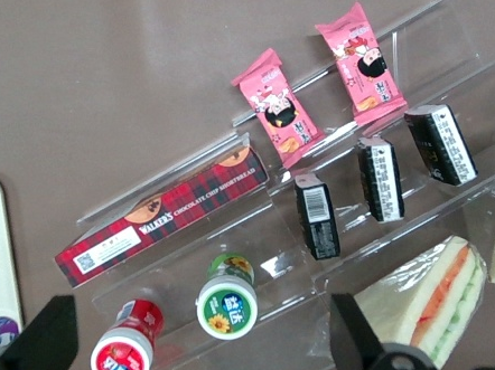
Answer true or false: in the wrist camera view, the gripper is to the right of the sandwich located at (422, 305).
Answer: false
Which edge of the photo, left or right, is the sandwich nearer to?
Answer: right
